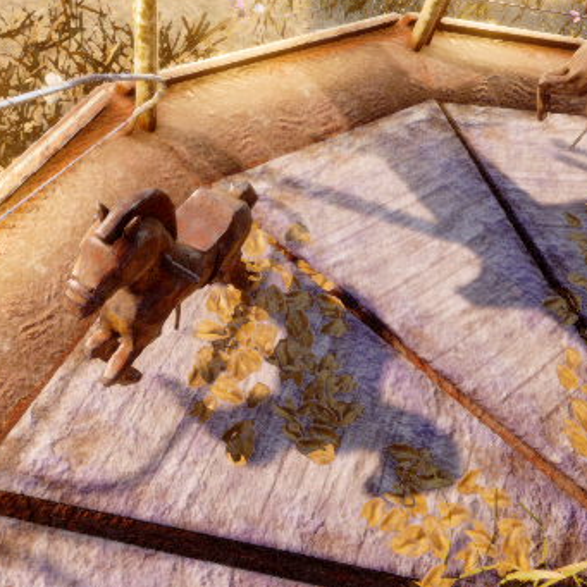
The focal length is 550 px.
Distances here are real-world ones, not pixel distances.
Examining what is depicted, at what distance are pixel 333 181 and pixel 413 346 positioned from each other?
1.02 meters

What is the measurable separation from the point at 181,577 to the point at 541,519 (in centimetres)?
147

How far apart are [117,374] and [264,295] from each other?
0.92 metres

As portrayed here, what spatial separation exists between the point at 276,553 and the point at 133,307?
1.07 meters

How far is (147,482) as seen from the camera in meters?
1.98

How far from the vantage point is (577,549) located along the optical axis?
7.27 ft

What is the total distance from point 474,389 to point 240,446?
111 cm

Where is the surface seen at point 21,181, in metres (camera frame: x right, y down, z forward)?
(-1.17, -0.47, 2.36)

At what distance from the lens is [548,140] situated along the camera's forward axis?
3625mm

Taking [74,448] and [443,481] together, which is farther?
[443,481]

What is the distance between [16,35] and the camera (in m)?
4.92

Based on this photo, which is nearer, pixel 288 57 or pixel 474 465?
pixel 474 465

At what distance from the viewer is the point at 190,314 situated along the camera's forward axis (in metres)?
2.38

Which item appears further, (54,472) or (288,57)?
(288,57)

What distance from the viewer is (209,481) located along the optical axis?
203 centimetres

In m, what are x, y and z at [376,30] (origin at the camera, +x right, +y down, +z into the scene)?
(0.53, -1.70, 3.69)

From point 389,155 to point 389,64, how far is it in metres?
0.73

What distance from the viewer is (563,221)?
328cm

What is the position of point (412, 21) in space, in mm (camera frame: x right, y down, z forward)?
(778, -1784, 3767)

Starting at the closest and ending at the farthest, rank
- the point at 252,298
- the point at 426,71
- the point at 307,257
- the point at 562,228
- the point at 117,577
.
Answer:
the point at 117,577 → the point at 252,298 → the point at 307,257 → the point at 562,228 → the point at 426,71

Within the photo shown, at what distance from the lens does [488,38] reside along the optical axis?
13.0 ft

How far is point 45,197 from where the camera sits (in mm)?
2442

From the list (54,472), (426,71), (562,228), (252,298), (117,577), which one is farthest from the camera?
(426,71)
